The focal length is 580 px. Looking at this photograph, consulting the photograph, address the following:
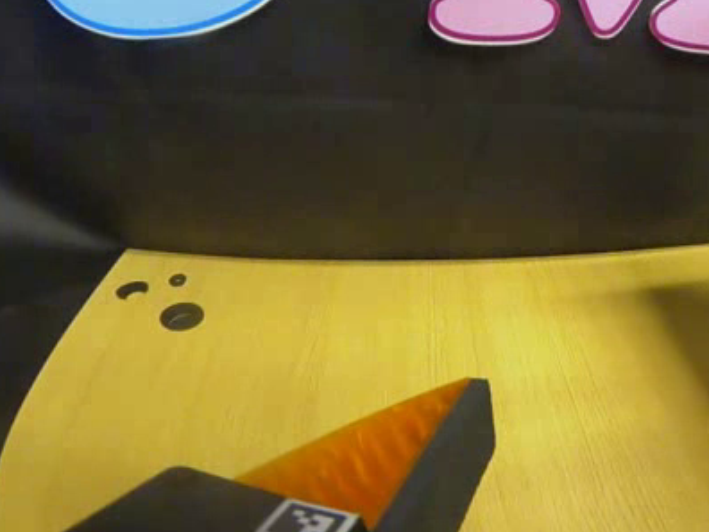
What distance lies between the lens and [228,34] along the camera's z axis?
1.550ft

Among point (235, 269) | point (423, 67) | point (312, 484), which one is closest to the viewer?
point (312, 484)

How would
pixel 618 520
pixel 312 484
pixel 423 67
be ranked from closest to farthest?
pixel 312 484
pixel 618 520
pixel 423 67

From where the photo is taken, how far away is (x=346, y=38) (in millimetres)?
466

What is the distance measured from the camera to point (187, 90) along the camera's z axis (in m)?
0.518

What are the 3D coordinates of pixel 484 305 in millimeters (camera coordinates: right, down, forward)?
(136, 48, 609)

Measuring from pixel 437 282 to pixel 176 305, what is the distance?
0.311m

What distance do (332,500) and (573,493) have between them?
1.193ft

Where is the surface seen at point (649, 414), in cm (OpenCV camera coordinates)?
(23.8, 16.1, 44.7)

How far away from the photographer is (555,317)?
57.6 centimetres

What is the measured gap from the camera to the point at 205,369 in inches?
22.45

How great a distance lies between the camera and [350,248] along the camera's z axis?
25.67 inches

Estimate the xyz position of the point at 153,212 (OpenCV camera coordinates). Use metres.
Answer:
(-0.241, -0.053, 0.648)

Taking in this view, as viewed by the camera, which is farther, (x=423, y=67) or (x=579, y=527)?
(x=423, y=67)

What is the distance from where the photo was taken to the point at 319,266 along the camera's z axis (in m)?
0.702

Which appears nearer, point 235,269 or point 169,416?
point 169,416

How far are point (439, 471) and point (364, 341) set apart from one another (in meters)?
0.473

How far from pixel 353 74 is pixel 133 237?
14.84 inches

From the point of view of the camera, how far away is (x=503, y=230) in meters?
0.609

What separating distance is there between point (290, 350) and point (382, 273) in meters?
0.162

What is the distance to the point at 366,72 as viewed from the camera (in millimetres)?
488

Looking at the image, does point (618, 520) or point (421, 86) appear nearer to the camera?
point (618, 520)

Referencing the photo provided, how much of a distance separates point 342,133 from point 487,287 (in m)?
0.251
